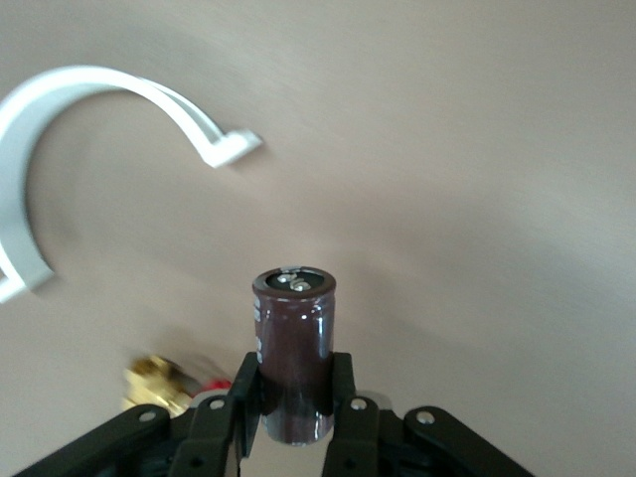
A grasp on the electrolytic capacitor requires a jaw opening of about 28 mm.
At its longest, the electrolytic capacitor measures roughly 69 mm.
The z-distance from the camera to the electrolytic capacitor is 139 mm.
